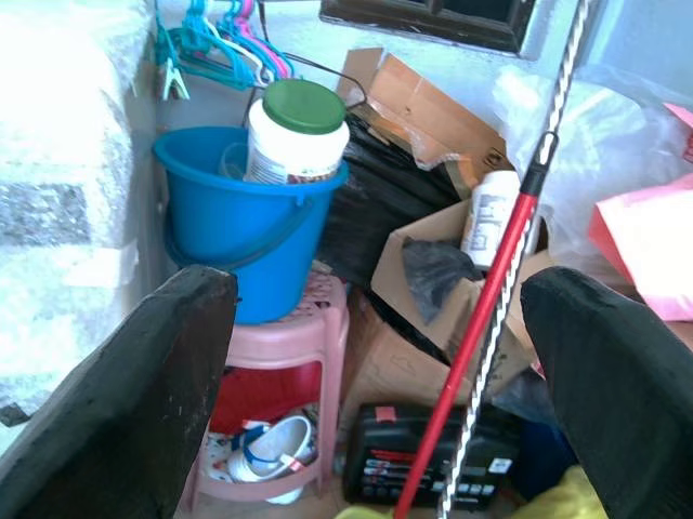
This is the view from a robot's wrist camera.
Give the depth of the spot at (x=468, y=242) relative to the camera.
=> 81.8 centimeters from the camera.
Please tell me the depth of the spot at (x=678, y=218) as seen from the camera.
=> Close to 50.6 centimeters.
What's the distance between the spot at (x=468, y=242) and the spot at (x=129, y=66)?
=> 63.4 centimeters or so.
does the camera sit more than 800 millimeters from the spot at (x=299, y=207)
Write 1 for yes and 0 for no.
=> 0
